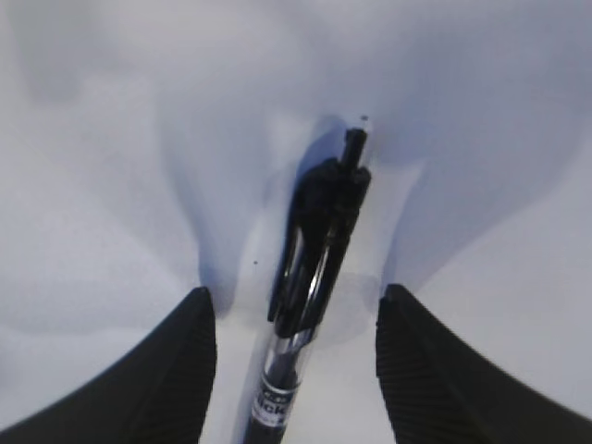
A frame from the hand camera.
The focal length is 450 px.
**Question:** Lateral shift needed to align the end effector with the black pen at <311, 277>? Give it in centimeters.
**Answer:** right 0.4 cm

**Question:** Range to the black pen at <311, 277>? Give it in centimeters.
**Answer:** 11.2 cm

